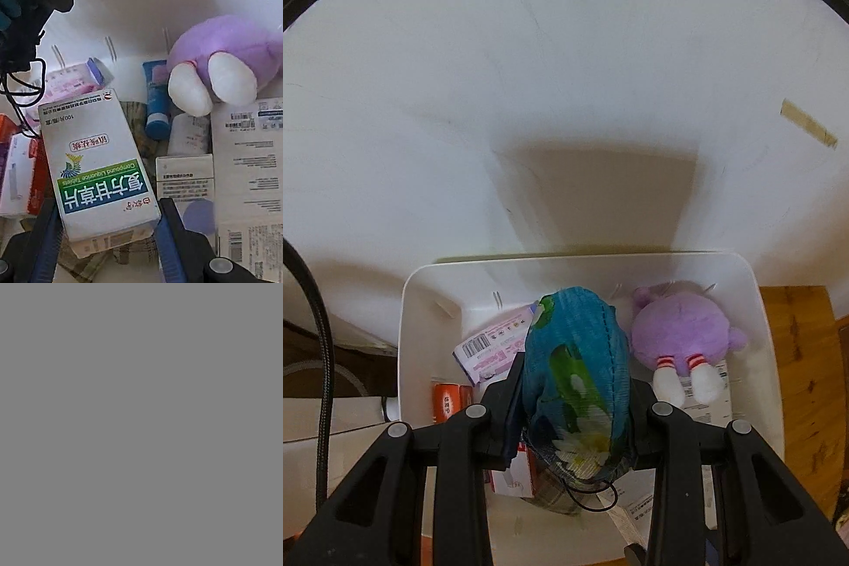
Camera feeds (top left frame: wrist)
Tell me how wide the white-and-green medicine box near column 101, row 169 is.
The white-and-green medicine box near column 101, row 169: about 3.6 cm.
Estimate the camera's range to the white-and-green medicine box near column 101, row 169.
It's about 12.2 cm away.
